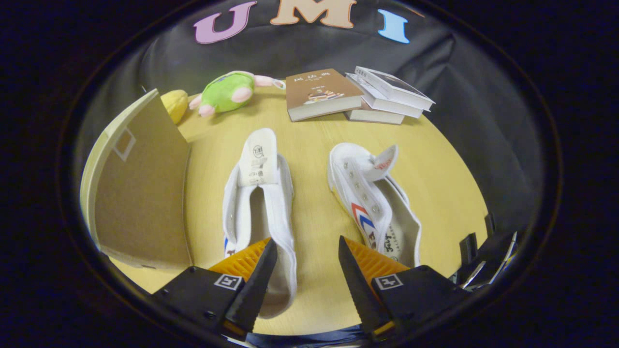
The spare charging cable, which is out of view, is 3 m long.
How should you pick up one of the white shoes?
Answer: Gently pinch its side or heel edge.
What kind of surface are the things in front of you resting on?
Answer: They are resting on a light yellowish tabletop.
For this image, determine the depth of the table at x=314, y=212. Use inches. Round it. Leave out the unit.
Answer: 9
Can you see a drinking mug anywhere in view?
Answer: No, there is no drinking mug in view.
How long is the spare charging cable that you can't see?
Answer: The spare charging cable is 3 m long.
